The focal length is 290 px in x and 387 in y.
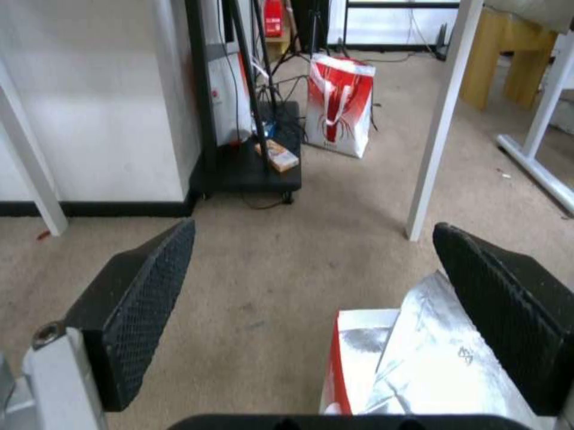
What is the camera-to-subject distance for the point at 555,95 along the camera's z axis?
45.11 inches

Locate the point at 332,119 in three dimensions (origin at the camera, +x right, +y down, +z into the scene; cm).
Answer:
(20.3, -33.4, 130.5)

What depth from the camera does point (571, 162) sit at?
4.374 ft

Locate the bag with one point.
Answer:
(418, 364)

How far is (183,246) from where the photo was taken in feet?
0.336

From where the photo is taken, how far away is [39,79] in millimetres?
828

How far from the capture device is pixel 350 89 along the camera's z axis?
1240 millimetres

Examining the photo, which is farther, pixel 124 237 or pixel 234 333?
pixel 124 237

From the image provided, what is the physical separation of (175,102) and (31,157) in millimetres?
449

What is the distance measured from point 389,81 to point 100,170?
6.347 ft

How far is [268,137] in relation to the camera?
1.283 m

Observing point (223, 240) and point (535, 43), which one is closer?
point (223, 240)

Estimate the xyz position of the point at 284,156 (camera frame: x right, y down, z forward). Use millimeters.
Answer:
(-13, -182, 1149)

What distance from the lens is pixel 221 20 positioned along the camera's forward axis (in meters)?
1.306

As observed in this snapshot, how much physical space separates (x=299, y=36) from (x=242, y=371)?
246.5 centimetres

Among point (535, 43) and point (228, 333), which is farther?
point (535, 43)

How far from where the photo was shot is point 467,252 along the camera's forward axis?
0.099m

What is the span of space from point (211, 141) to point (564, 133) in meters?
1.846
